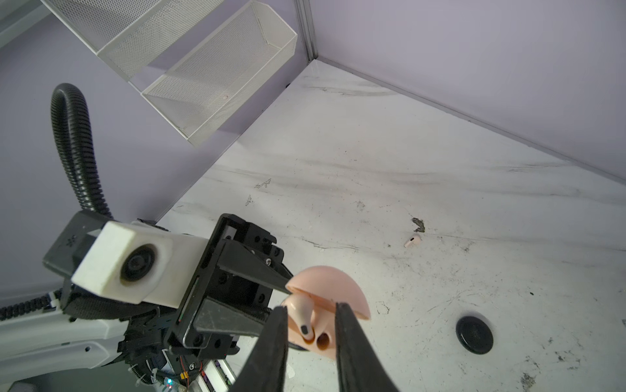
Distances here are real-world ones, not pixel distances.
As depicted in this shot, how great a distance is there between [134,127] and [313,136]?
1.363 ft

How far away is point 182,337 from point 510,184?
58.2cm

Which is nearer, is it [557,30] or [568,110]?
[557,30]

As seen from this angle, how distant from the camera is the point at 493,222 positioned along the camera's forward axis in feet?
1.375

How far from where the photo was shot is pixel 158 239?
124mm

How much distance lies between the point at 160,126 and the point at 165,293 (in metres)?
0.499

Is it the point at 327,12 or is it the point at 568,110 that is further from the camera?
the point at 327,12

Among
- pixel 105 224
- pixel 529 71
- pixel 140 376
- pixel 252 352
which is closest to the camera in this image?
pixel 252 352

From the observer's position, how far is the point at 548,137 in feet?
1.485

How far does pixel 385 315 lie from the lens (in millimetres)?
397

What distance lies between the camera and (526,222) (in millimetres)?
407

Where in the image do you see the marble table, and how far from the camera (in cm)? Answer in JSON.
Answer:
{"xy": [440, 153], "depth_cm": 49.9}

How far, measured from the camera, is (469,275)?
394mm

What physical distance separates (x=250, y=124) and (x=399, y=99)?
1.481 feet

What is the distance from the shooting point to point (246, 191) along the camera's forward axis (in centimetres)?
57.5

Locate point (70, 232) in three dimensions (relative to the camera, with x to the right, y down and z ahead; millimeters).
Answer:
(-120, 19, 110)

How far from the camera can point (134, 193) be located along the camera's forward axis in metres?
0.549

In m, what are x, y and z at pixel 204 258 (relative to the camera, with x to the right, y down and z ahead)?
(-0.083, 0.049, 0.174)
